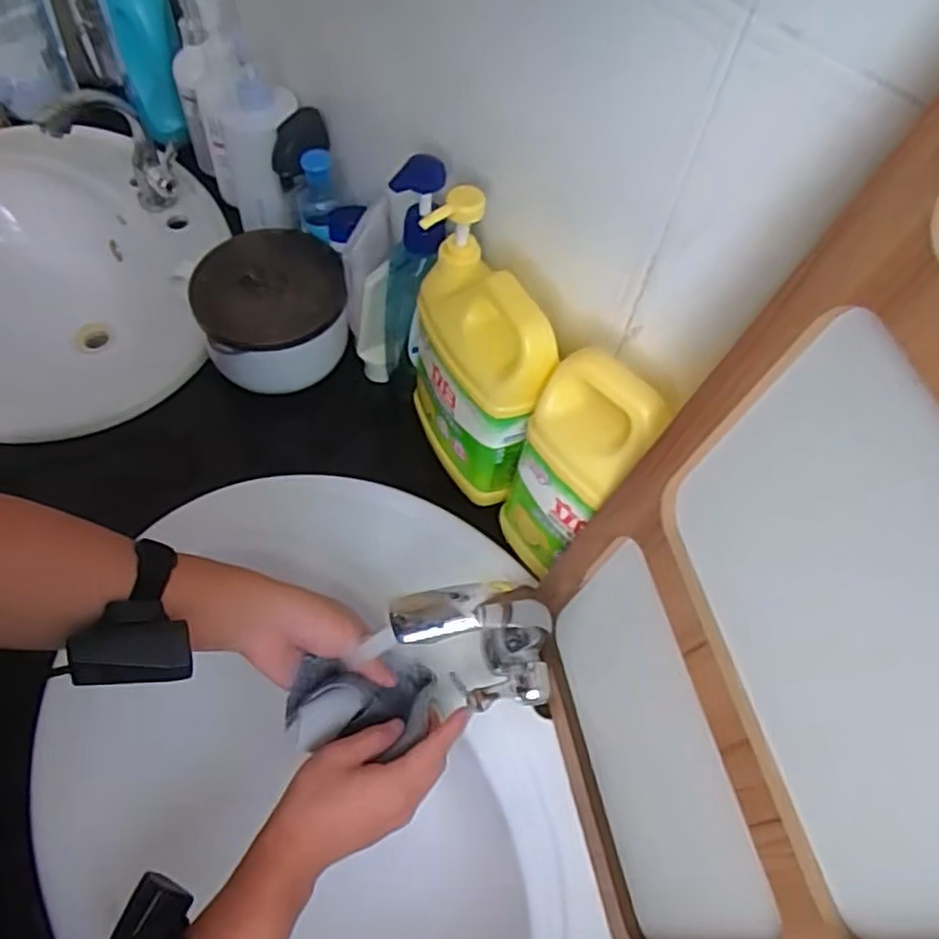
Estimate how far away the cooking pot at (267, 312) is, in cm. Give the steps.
Edges: (267, 230), (267, 395)
Real size ≈ 17.5 cm
Size in the image = 395 - 230 = 165 px
Focal length ≈ 700 px
Distance from the camera = focal length × real size / size in the image = 700 × 17.5 / 165 = 74.2 cm
